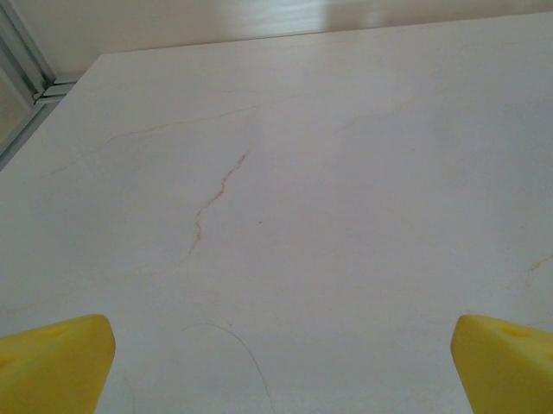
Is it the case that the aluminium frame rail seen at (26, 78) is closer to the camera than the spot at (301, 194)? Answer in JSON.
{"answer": false}
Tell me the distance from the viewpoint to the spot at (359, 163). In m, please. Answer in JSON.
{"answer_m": 0.242}
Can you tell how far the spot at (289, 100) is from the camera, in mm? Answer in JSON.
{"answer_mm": 308}
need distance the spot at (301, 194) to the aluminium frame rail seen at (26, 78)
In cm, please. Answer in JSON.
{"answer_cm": 41.1}
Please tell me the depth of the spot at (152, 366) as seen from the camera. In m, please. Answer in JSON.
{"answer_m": 0.160}
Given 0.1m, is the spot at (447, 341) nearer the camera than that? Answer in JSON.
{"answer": false}
